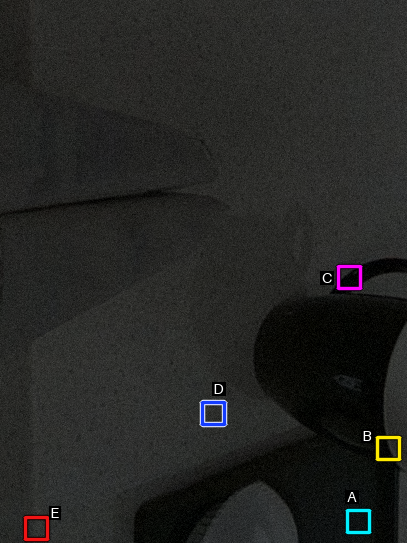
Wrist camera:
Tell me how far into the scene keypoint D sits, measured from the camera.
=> Around 45.1 centimetres
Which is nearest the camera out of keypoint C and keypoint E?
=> Keypoint E
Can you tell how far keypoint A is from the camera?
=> Around 56.5 centimetres
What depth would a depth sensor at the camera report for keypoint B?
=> Around 40.2 centimetres
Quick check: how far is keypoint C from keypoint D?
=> Around 12.8 centimetres
